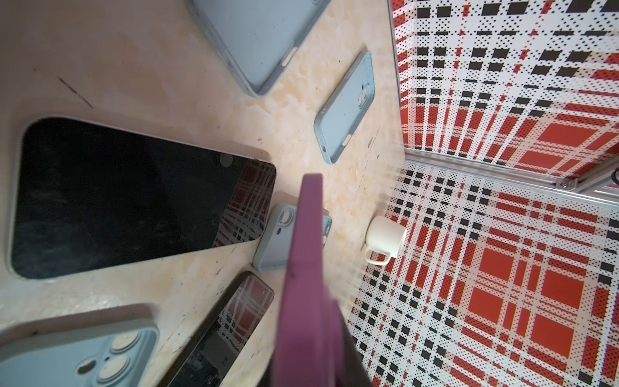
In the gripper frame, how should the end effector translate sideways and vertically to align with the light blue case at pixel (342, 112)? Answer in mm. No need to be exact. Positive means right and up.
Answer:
[+43, +44]
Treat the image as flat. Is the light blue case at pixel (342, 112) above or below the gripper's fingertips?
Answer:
above
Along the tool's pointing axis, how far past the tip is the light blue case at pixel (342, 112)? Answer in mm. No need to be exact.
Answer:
251
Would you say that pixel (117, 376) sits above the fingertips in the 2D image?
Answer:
no
